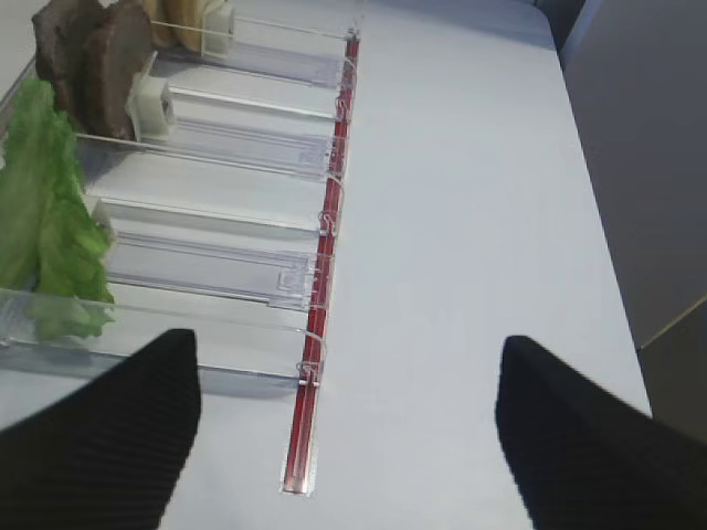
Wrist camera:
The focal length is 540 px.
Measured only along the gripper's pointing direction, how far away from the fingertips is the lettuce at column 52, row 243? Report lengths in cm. 14.1 cm in the pointing direction.
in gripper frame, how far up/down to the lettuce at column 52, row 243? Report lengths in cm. Shift 2.6 cm down.
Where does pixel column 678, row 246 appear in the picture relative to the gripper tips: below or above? In the picture, pixel column 678, row 246 is above the gripper tips.
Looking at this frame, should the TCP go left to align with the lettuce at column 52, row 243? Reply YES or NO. YES
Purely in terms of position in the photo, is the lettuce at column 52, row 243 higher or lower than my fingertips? The lettuce at column 52, row 243 is higher in the photo.
